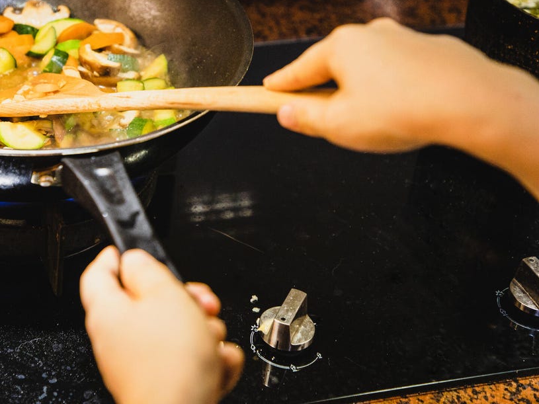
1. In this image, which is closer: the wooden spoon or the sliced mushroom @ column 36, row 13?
The wooden spoon
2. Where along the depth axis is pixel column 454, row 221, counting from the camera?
Approximately 0.786 metres
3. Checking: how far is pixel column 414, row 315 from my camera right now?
Approximately 0.714 metres
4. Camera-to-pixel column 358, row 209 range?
Approximately 0.789 metres
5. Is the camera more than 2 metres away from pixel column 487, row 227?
Nope
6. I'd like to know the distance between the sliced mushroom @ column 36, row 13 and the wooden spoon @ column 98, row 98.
Approximately 0.190 metres
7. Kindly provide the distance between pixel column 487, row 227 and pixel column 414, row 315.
Approximately 0.108 metres
